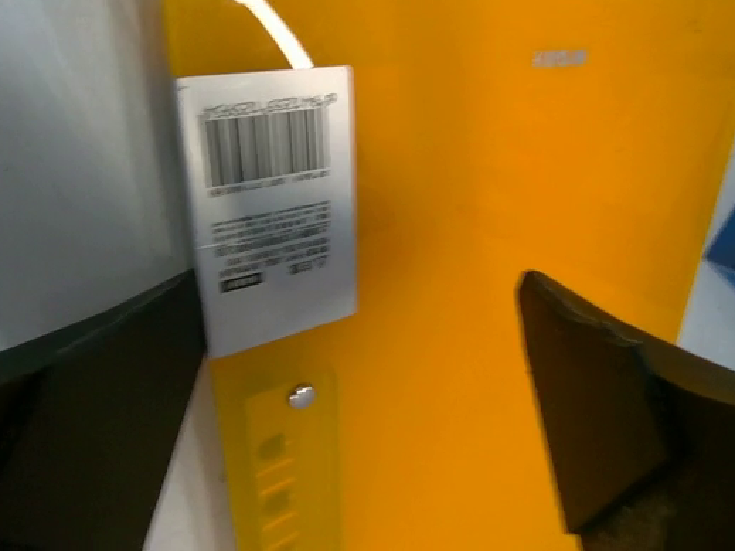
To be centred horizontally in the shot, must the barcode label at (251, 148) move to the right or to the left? right
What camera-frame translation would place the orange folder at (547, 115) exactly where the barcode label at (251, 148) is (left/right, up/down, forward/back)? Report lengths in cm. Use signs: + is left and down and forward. (8, 2, -6)
